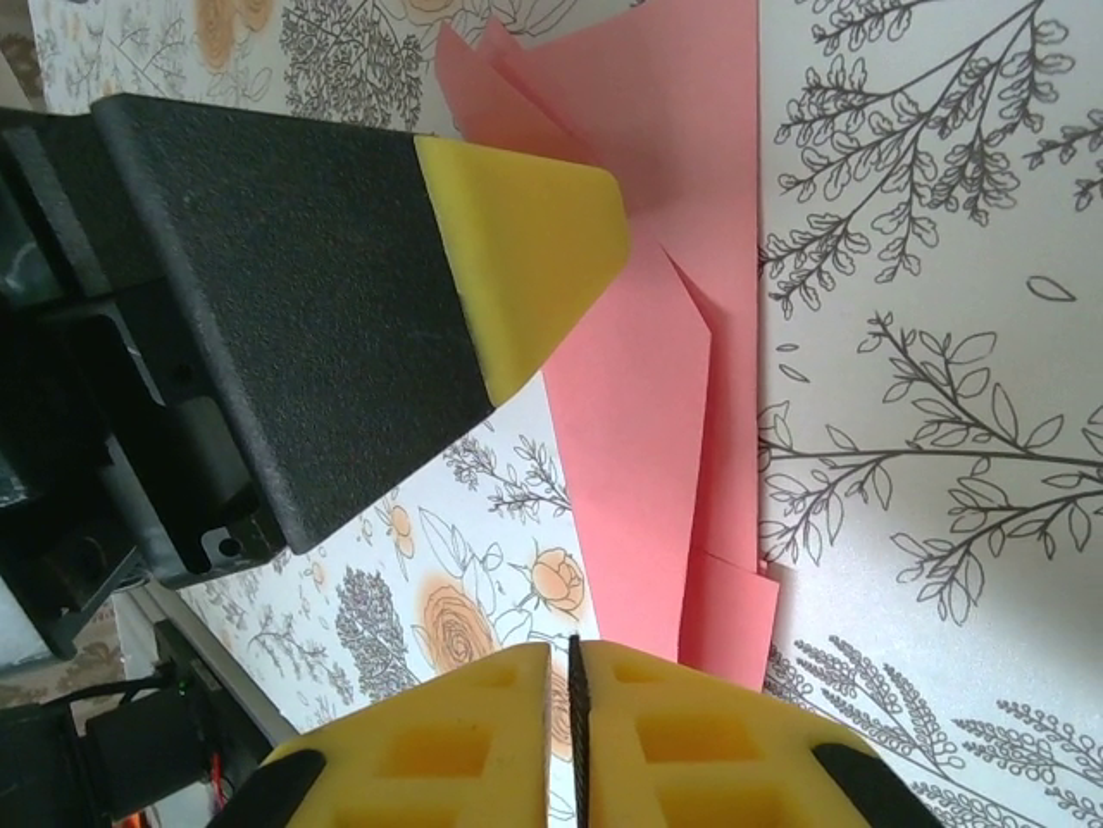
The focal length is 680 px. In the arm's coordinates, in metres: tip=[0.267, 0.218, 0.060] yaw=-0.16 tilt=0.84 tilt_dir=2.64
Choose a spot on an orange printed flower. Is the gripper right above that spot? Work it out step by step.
Orange printed flower: at (557, 573)
Going straight down, the gripper lands at: (750, 567)
Error right in the image ≈ -0.054 m
Error up in the image ≈ -0.018 m
Image right, in the arm's axes = (cos(yaw), sin(yaw)) = (cos(-0.16), sin(-0.16)) = (0.987, -0.159)
Image up, in the arm's axes = (-sin(yaw), cos(yaw)) = (0.159, 0.987)
Move = error right × image right + error up × image up = -0.054 × (0.987, -0.159) + (-0.018) × (0.159, 0.987) = (-0.056, -0.009) m
New position = tip + move = (0.267, 0.218) + (-0.056, -0.009) = (0.211, 0.209) m
Distance to move = √((-0.056)² + (-0.009)²) = 0.057 m
Lined up (within 0.02 m)? 0.057 ≥ 0.02, so no
